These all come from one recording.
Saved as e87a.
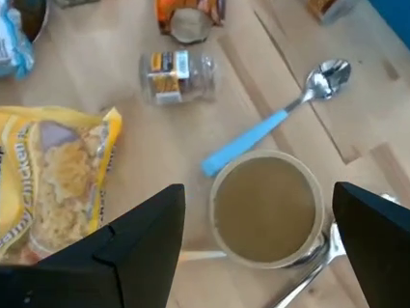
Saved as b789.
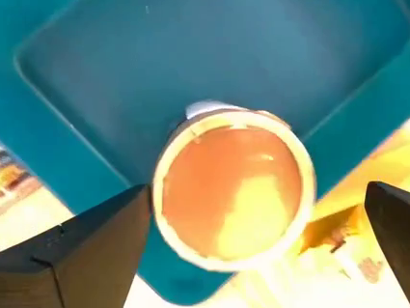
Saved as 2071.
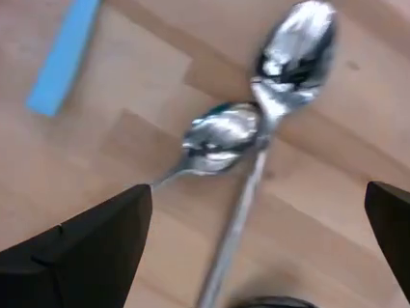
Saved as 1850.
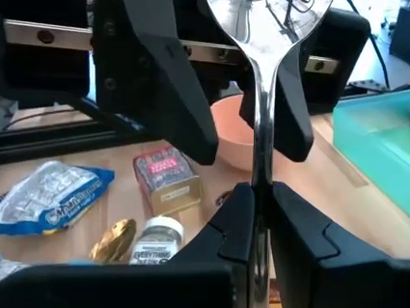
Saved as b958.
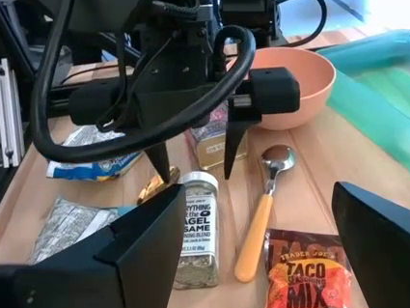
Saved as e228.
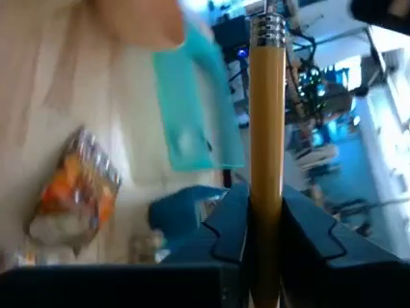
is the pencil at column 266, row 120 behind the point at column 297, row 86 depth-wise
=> No.
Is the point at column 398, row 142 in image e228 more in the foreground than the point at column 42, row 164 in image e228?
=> No.
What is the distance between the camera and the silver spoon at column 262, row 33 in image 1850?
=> 10.7 cm.
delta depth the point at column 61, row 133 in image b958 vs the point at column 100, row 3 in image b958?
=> 33.5 cm.
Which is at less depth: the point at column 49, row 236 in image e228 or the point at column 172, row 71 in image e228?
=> The point at column 49, row 236 in image e228.
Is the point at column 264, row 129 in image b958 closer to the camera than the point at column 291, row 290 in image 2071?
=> No.
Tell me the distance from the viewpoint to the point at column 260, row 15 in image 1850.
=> 10.8 cm.
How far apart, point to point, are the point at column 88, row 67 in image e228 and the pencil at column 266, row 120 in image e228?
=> 33.6 cm.
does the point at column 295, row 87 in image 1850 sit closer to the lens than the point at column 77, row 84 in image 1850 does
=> Yes.
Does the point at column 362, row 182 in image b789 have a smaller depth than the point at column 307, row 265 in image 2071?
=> Yes.
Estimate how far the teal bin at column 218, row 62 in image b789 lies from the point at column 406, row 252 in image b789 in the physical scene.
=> 16.3 cm.
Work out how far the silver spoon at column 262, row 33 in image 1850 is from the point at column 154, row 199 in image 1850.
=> 30.3 cm.
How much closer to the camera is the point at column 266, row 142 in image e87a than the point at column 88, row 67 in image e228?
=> 10.3 cm.
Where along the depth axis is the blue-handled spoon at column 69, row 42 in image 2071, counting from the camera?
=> 16.7 cm.
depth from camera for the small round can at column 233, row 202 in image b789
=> 10.8 cm.
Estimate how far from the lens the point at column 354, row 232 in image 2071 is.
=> 19.6 cm.
